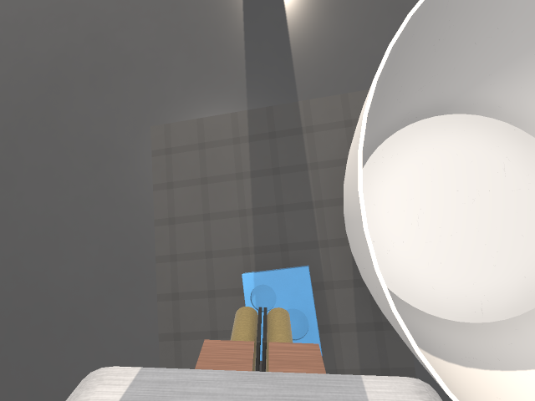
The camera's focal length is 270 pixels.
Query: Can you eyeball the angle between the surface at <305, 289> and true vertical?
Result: 90 deg.
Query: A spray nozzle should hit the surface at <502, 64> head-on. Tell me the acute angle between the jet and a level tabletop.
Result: 9 deg.
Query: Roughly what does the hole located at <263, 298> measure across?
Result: 27 millimeters.
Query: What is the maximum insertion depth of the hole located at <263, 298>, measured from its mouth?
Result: 4 millimeters.
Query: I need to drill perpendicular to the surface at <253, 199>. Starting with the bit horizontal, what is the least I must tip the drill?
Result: 90 deg.
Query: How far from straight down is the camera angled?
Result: 12 deg.
